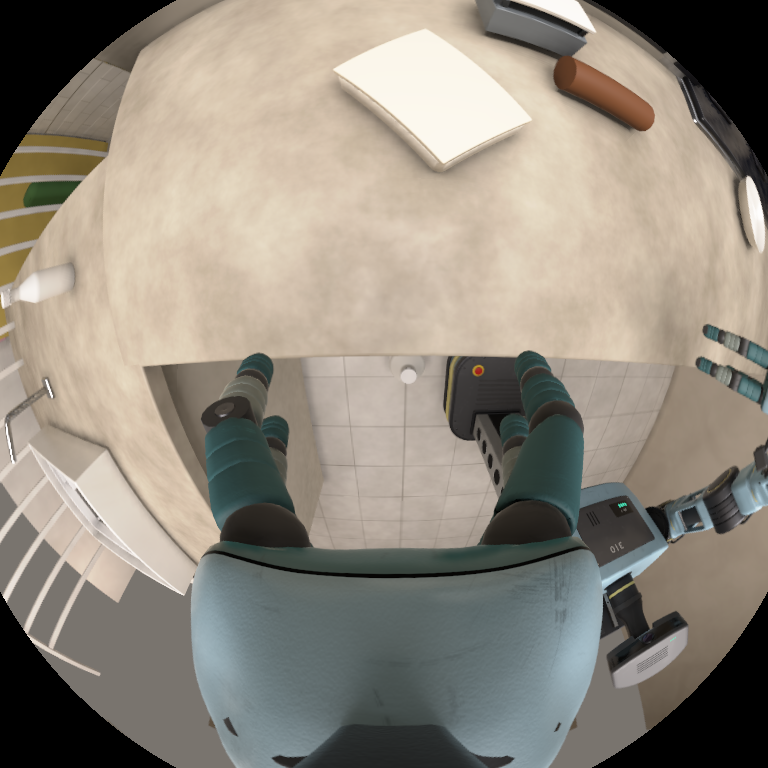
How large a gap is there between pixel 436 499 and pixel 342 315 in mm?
1724

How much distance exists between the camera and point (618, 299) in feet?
0.777

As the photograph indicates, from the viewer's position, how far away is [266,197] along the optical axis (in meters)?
0.210

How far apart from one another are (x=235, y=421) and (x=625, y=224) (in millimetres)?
434

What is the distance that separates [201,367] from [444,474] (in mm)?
1473

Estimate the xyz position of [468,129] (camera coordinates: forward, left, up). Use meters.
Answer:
(0.146, -0.075, 0.226)

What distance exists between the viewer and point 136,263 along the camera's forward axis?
23.0cm

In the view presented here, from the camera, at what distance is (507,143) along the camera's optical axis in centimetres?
17.3

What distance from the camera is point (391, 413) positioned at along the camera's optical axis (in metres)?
1.389

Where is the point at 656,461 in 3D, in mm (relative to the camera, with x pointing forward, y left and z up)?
(1311, -2339, -665)

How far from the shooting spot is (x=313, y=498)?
1.379 meters

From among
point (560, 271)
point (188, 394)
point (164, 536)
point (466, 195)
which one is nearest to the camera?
point (466, 195)

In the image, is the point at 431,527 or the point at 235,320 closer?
the point at 235,320

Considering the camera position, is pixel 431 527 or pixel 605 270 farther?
pixel 431 527

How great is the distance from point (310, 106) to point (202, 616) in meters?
0.364

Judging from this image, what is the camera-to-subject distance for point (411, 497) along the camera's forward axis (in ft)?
5.535

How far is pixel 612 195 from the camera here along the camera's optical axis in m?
0.177

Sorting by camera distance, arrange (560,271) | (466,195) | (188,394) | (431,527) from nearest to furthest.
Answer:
(466,195), (560,271), (188,394), (431,527)

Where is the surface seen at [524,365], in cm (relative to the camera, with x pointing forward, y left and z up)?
(10.3, -6.1, 0.8)

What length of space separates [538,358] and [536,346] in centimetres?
20.6

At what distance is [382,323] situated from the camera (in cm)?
27.1

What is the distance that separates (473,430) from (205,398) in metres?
1.020

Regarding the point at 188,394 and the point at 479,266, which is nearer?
the point at 479,266
